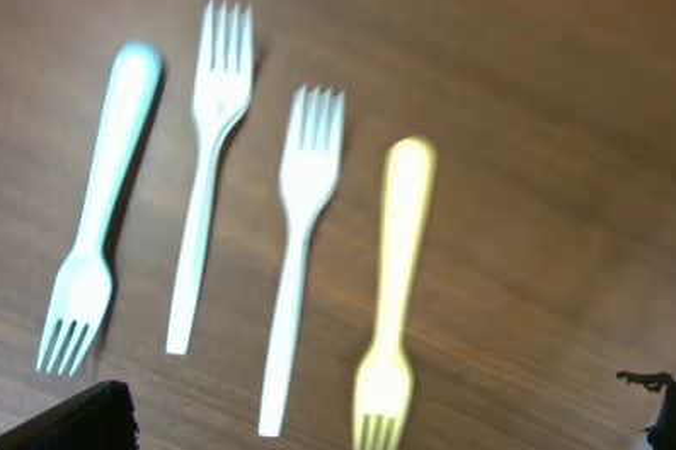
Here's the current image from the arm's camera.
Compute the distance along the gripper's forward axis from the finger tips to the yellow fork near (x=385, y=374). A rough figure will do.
Approx. 14 centimeters

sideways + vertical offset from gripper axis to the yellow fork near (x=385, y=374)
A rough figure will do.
Left: 1 centimeter; down: 12 centimeters

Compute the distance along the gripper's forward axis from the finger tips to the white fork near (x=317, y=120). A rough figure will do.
Approx. 21 centimeters

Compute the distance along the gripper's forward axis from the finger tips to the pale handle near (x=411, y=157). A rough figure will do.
Approx. 20 centimeters

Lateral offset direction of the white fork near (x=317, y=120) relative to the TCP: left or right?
Left

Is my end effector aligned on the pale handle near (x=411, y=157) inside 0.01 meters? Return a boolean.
False

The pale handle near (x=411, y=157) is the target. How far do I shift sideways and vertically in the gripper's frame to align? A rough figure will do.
Right: 1 centimeter, down: 3 centimeters

